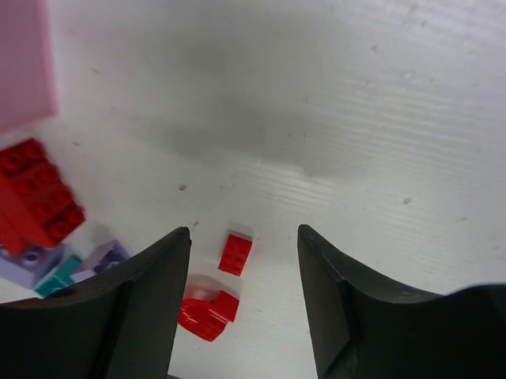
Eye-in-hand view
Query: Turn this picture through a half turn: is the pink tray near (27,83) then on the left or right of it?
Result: Right.
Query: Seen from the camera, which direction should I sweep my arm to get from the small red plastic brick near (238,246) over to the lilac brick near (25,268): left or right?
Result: Left.
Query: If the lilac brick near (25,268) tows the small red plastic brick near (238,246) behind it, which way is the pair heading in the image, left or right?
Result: Left.
